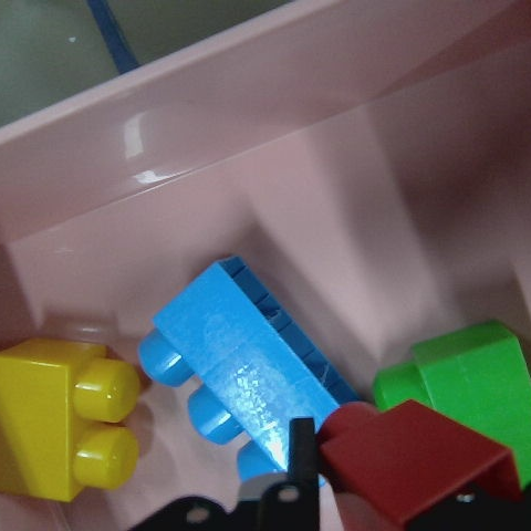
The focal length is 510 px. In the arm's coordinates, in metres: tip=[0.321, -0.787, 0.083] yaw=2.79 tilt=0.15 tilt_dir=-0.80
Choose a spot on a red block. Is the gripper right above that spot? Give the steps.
Red block: at (417, 453)
Where the gripper would land: (335, 450)
Error right in the picture ≈ 0.023 m
Error up in the picture ≈ 0.014 m
Picture right, in the arm's axes = (cos(yaw), sin(yaw)) = (cos(2.79), sin(2.79)) = (-0.939, 0.344)
Picture up, in the arm's axes = (-sin(yaw), cos(yaw)) = (-0.344, -0.939)
Move = error right × picture right + error up × picture up = 0.023 × (-0.939, 0.344) + 0.014 × (-0.344, -0.939) = (-0.026, -0.005) m
New position = tip + move = (0.321, -0.787) + (-0.026, -0.005) = (0.295, -0.792) m
Distance to move = √((-0.026)² + (-0.005)²) = 0.026 m
Lined up (within 0.02 m)? 0.026 ≥ 0.02, so no
